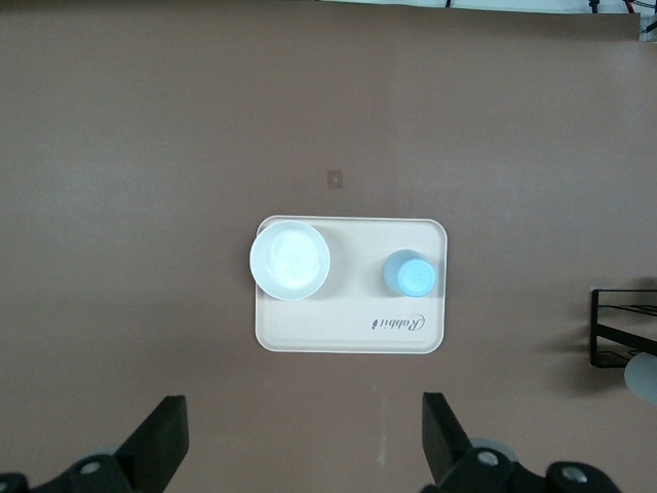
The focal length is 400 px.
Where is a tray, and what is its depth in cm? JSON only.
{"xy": [354, 315], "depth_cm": 65.0}
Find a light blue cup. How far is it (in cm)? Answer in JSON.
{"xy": [409, 274], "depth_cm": 55.4}
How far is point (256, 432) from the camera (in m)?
0.654
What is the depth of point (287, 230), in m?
0.617
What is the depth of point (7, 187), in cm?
63.1
